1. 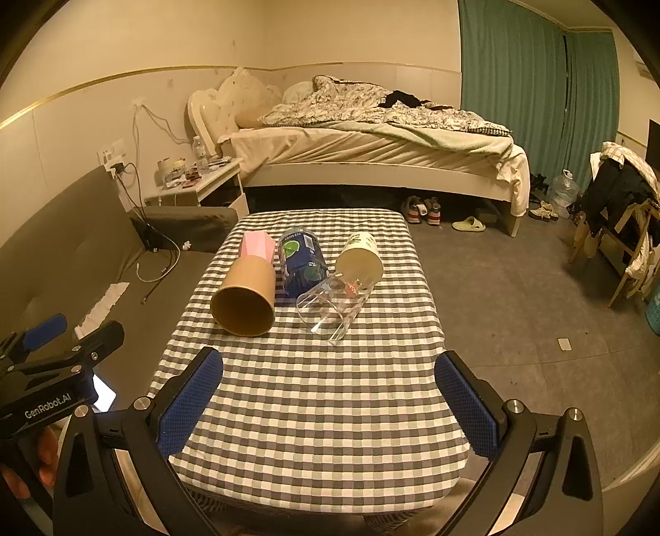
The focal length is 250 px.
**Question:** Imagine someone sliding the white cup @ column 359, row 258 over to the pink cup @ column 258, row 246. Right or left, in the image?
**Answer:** left

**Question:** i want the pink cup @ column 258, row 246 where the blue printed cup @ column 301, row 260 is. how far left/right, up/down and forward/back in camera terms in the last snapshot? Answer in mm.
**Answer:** right: 78mm, then down: 28mm, then back: 49mm

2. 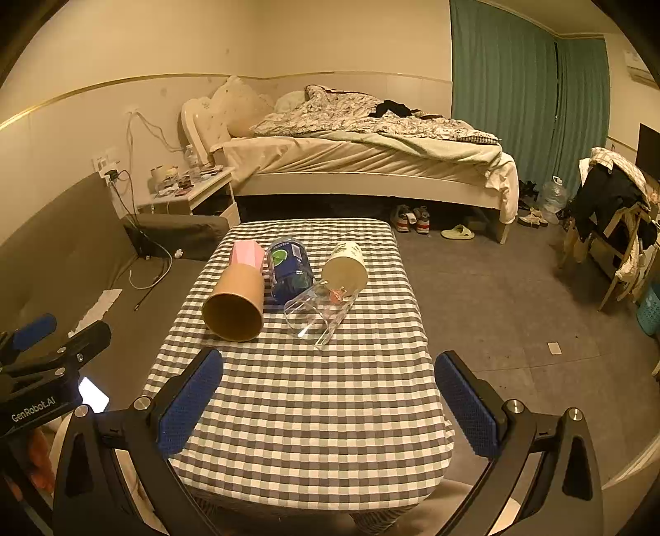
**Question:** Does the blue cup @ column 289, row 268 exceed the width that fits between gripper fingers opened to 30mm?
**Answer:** yes

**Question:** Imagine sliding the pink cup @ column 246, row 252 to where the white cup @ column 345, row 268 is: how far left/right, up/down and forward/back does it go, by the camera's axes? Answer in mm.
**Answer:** right: 166mm, then down: 28mm, then back: 34mm

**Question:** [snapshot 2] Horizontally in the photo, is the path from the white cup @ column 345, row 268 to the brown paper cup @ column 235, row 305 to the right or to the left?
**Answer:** left

